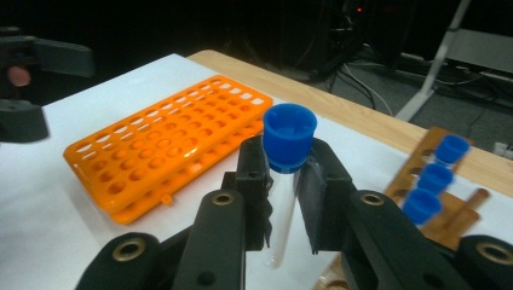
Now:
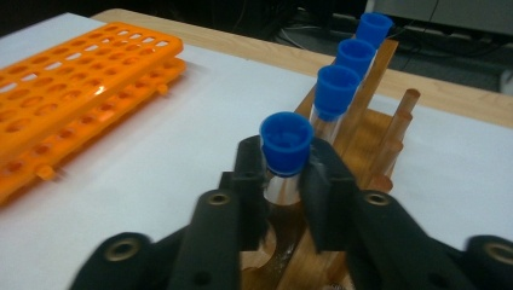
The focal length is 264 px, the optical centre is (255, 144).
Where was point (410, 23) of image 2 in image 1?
[488, 71]
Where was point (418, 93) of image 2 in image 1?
[487, 193]
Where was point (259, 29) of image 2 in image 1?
[323, 63]
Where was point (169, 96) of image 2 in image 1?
hidden
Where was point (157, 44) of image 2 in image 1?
[253, 101]
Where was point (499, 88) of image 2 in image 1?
out of view
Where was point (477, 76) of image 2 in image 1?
out of view
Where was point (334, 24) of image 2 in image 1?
[400, 63]
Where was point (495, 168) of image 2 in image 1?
out of view
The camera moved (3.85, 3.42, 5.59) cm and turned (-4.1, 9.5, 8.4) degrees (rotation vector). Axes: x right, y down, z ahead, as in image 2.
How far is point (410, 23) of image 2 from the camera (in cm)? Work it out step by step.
In image 1: (488, 71)
Lens distortion: small
Corrected for the turn = (488, 71) rotated by (4.1, -9.5, -8.4) degrees = (412, 32)
Disparity in y = 32 - 23 = 9 px, too small to triangulate
Estimated depth: about 173.1 cm
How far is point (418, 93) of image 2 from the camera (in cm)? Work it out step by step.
In image 1: (487, 193)
Lens distortion: small
Corrected for the turn = (487, 193) rotated by (4.1, -9.5, -8.4) degrees = (420, 142)
Disparity in y = 142 - 93 = 49 px
Pixels from centre = 142 - 144 = -2 px
Depth = (focal length * move down - pixels from centre * move ahead) / disparity = (264 * 3.42 - (-2) * 5.59) / 49 = (902.88 - (-11.18)) / 49 = 914.06 / 49 = 18.7 cm
